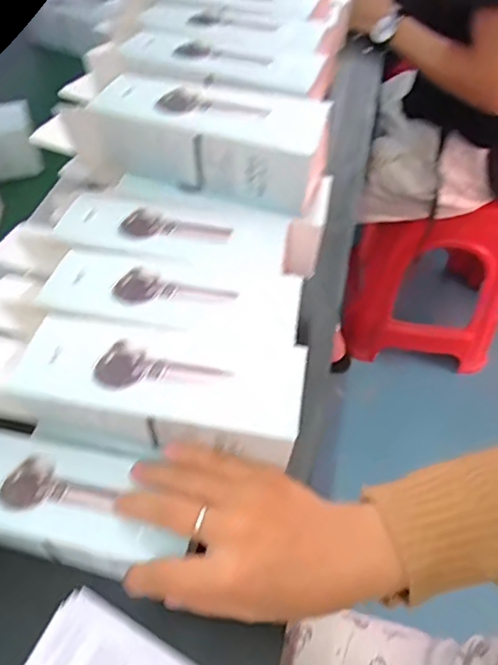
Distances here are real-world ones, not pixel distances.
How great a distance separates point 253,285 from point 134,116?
0.467 feet

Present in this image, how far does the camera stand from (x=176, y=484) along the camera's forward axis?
11.72 inches

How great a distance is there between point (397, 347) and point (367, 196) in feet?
1.511

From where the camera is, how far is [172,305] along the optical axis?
0.332 m

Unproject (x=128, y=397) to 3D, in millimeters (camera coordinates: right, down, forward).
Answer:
(-66, 36, 289)

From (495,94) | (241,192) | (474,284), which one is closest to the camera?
(241,192)

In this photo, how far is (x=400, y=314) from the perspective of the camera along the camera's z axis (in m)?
1.503

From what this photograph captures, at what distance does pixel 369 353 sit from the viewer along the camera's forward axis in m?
1.316

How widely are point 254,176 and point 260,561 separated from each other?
24.8 centimetres

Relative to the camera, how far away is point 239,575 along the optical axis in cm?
27.3

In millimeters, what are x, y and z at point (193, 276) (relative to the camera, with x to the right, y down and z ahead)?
(-36, -37, 347)

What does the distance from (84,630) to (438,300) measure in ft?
4.319

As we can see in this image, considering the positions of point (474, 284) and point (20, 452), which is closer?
point (20, 452)

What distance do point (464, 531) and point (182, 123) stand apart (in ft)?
1.006

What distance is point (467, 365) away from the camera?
128.7 cm

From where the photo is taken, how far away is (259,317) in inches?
13.00

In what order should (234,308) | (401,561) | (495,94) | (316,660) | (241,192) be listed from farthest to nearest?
(495,94) > (316,660) > (241,192) > (234,308) > (401,561)

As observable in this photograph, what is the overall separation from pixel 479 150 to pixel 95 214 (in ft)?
2.491

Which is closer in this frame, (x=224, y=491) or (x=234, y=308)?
(x=224, y=491)

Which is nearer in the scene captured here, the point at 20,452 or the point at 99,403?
the point at 99,403

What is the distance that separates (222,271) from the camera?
0.351 meters

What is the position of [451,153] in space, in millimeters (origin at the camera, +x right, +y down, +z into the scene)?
(350, -310, 912)

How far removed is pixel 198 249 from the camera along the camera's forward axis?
0.362 m
